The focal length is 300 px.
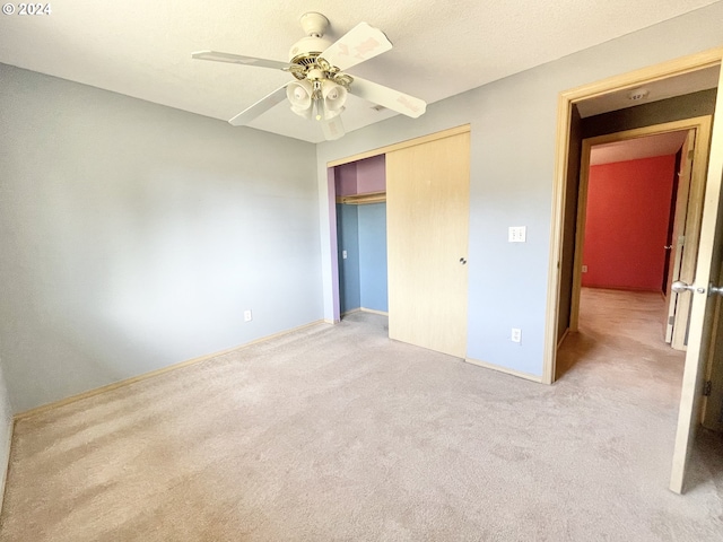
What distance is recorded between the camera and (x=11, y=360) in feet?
6.50

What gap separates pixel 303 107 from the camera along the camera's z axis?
156 centimetres

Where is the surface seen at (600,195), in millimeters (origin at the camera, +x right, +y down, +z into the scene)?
(4502, -1415, 5562)

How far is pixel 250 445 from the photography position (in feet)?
5.64

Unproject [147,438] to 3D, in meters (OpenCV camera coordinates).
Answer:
(-1.30, 1.02, 1.79)

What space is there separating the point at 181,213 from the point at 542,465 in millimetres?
3200

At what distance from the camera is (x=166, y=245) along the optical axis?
8.56ft

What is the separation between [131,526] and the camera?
1.25 meters

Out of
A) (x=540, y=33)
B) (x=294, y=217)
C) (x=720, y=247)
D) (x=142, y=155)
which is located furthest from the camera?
(x=294, y=217)

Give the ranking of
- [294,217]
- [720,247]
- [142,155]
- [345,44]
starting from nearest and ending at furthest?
[345,44] → [720,247] → [142,155] → [294,217]

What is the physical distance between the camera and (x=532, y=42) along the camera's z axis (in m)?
1.81

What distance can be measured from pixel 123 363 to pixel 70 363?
1.05ft

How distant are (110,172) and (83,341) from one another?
1.31 meters

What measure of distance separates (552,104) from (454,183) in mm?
875

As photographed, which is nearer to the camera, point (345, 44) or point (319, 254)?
point (345, 44)

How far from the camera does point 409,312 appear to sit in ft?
10.5

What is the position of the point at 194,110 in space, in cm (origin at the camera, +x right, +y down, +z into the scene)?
(-150, -145, 266)

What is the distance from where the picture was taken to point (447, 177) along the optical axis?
2727 mm

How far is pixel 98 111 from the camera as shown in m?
2.22

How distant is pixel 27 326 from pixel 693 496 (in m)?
3.86

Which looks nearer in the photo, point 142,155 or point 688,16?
point 688,16

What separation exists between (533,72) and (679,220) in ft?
7.66

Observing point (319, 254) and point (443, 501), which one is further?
point (319, 254)
